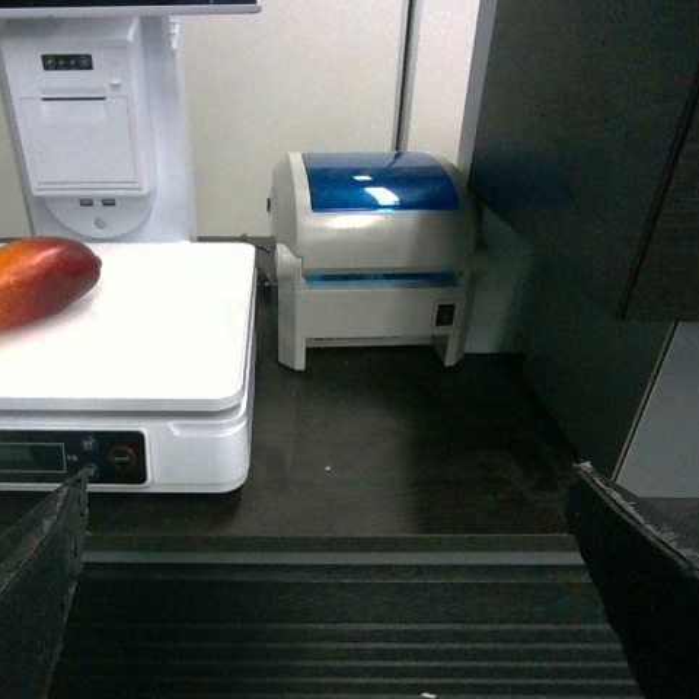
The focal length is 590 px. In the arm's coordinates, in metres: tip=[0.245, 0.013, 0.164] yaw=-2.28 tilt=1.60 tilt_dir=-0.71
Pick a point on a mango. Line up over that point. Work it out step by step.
Mango: at (16, 283)
Going straight down, the gripper lands: below the image
Error right in the image: about -0.183 m
Error up in the image: about 0.301 m
Image right, in the arm's axes = (cos(yaw), sin(yaw)) = (cos(-2.28), sin(-2.28)) = (-0.651, -0.759)
Image up, in the arm's axes = (-sin(yaw), cos(yaw)) = (0.759, -0.651)
Move = error right * image right + error up * image up = -0.183 * (-0.651, -0.759) + 0.301 * (0.759, -0.651) = (0.348, -0.057) m
Goal = tip + move = (0.245, 0.013) + (0.348, -0.057) = (0.593, -0.044) m
Distance to move = sqrt(0.348^2 + (-0.057)^2) = 0.353 m
Lined up before the move (within 0.02 m)? 0.353 >= 0.02, so no
